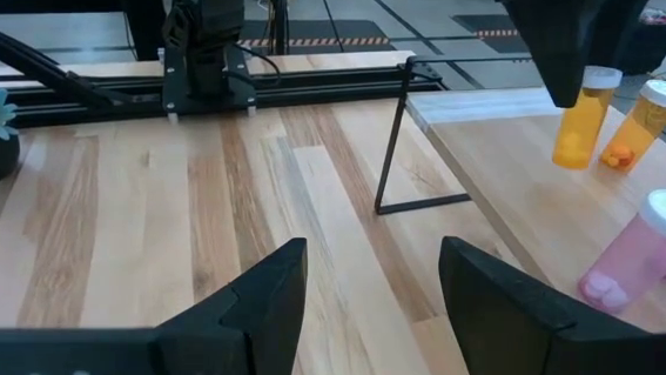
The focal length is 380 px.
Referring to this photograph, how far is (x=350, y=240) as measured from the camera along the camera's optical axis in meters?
0.40

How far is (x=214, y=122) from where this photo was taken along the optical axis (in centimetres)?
53.6

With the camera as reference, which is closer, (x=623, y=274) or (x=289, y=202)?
(x=623, y=274)

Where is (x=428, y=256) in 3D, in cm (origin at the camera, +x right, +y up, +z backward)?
(9.8, -7.1, -38.9)

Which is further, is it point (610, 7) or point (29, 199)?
point (29, 199)

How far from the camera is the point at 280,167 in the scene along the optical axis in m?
0.48

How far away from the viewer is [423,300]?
35.1 centimetres

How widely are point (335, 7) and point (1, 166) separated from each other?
3.41 m

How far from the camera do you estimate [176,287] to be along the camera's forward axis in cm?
34.1

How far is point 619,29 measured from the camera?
220 mm

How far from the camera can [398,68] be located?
2.207ft

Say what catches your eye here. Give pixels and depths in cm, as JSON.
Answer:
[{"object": "pink bottle", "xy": [647, 252], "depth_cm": 15.9}]

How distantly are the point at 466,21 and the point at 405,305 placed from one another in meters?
3.62

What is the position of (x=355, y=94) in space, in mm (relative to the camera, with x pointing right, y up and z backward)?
(36, 149, -611)

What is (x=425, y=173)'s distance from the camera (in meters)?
0.49

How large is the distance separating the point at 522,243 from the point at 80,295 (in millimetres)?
349

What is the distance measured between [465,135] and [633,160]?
4.69 inches

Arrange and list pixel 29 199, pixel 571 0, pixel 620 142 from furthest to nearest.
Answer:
pixel 29 199, pixel 620 142, pixel 571 0
